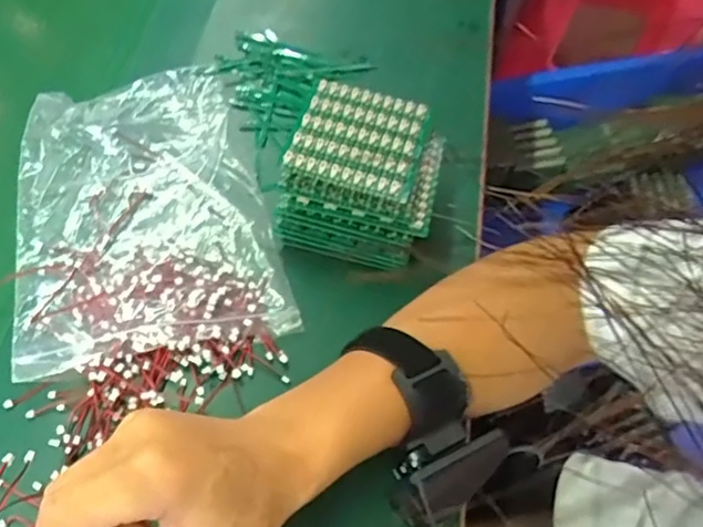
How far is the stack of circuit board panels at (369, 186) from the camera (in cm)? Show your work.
Opposite edges: (379, 92), (335, 259)
Real span ≈ 11.5 cm
Apparent span = √((379 - 335)² + (259 - 92)²) = 173 px
Focal length ≈ 620 px
Depth = focal length × real span / apparent span = 620 × 11.5 / 173 = 41.2 cm
